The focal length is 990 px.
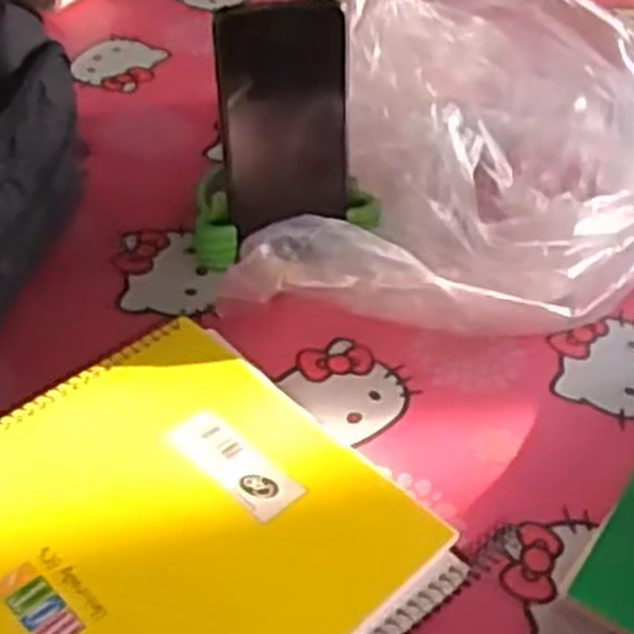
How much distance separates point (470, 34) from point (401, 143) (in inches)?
5.76

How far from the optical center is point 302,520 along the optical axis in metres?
0.46

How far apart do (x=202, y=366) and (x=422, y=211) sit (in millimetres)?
169

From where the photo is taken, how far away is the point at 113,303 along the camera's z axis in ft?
2.01

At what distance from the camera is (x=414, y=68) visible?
2.329ft

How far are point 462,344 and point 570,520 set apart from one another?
13.1 centimetres

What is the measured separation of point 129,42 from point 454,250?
16.41 inches

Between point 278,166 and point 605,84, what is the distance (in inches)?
8.76

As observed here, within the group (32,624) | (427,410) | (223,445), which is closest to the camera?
(32,624)

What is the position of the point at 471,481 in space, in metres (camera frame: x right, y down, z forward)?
(0.081, 0.086, 0.515)

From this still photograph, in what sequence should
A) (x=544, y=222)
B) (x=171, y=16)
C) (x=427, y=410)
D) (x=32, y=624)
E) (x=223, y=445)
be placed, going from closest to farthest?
1. (x=32, y=624)
2. (x=223, y=445)
3. (x=427, y=410)
4. (x=544, y=222)
5. (x=171, y=16)

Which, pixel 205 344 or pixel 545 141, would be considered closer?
pixel 205 344

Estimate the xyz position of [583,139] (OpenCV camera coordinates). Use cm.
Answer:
(18.0, -12.0, 65.6)

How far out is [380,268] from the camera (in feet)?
1.75

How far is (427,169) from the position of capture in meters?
0.63

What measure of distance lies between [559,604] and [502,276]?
0.623 feet

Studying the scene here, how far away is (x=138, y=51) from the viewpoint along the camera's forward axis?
844 mm

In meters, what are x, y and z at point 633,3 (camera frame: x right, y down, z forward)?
(0.302, -0.300, 0.920)

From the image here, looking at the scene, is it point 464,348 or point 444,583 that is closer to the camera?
point 444,583

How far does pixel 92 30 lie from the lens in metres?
0.88

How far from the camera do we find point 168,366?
52.5 cm

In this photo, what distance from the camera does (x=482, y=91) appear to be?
0.75 m
